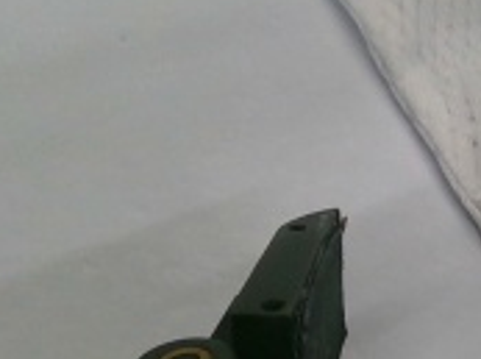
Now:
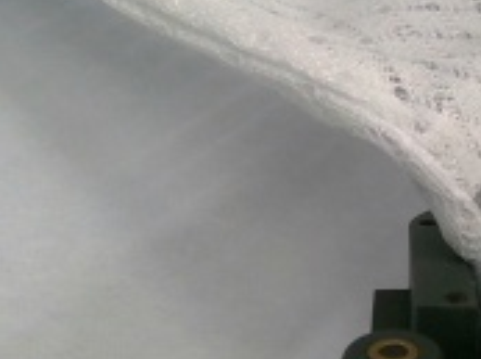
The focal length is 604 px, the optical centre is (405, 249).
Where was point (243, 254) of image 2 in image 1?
[448, 233]
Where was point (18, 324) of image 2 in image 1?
hidden
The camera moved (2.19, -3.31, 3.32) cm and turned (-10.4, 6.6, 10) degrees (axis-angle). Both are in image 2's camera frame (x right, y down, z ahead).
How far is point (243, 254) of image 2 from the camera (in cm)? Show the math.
Same point in image 1: (448, 233)
Lens distortion: small
Without the rotation = (448, 233) rotated by (10.4, -6.6, -10) degrees = (365, 121)
Shift in y = 121 - 254 = -133 px
Pixels from centre = 121 - 249 = -128 px
Depth = (focal length * move down - pixels from centre * move ahead) / shift = (604 * (-3.31) - (-128) * 3.32) / (-133) = (-1999.24 - (-424.96)) / (-133) = -1574.28 / (-133) = 11.8 cm
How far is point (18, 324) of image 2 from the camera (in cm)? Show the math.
Same point in image 1: hidden, so can't triangulate
Depth ~ 10.2 cm
